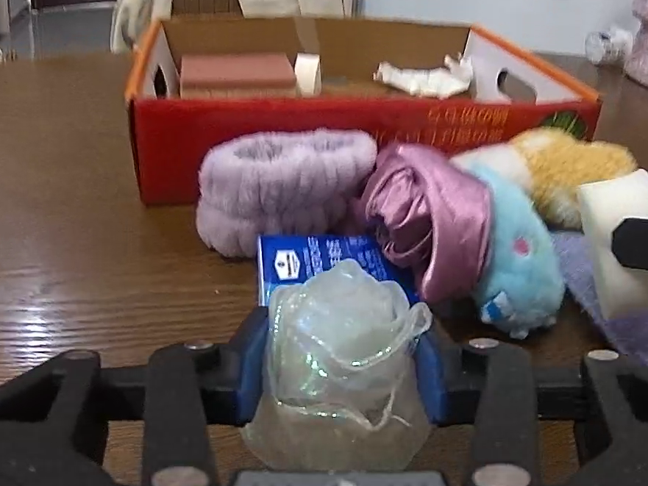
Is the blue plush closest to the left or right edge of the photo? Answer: right
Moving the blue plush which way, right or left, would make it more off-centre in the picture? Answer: right
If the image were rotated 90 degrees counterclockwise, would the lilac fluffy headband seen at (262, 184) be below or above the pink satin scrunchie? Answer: below
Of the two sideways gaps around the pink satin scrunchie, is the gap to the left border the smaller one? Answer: no
